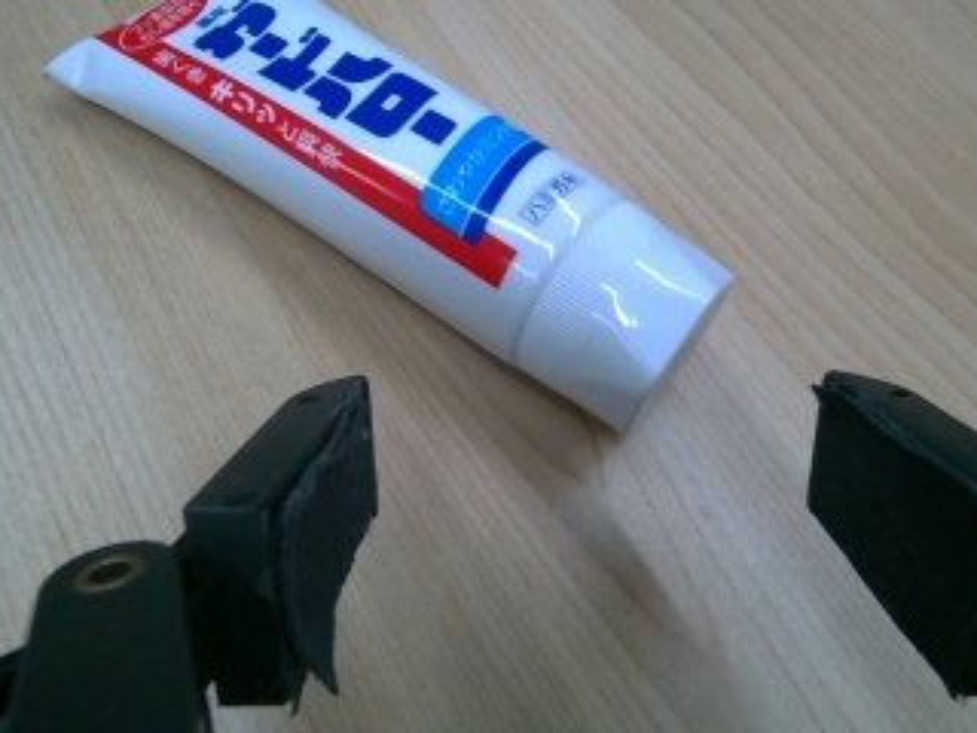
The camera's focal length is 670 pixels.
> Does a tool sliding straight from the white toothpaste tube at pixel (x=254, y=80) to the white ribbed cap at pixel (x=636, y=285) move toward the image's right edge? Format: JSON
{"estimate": "yes"}
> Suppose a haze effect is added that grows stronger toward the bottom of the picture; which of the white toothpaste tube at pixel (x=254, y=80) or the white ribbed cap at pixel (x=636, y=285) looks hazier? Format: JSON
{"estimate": "the white ribbed cap"}
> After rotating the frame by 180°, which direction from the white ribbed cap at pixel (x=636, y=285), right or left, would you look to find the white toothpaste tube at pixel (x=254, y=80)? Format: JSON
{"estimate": "right"}
